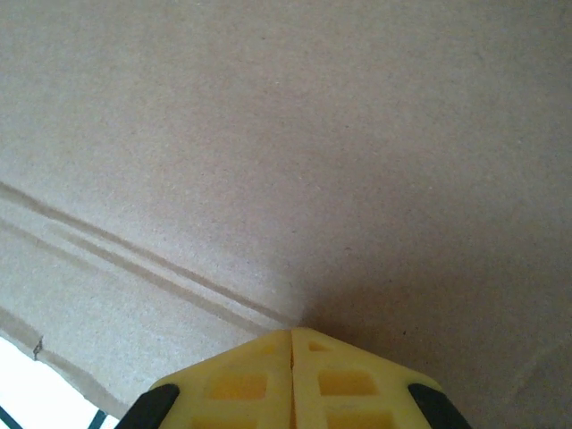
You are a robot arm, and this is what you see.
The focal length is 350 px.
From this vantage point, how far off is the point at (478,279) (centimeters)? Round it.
About 9 centimeters from the camera.
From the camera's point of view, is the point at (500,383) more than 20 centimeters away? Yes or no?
No
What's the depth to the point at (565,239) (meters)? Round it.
Close to 0.08 meters.
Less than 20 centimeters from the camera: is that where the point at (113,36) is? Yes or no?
Yes
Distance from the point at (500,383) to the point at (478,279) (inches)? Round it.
approx 1 inch
